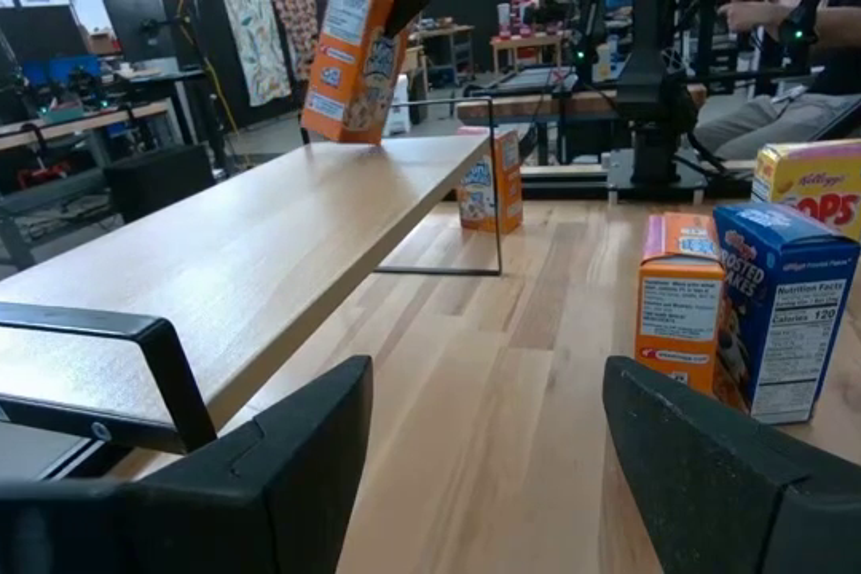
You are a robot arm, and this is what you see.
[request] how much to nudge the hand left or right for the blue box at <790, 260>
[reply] right by 166 millimeters
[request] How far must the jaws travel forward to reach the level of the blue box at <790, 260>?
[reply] 158 millimeters
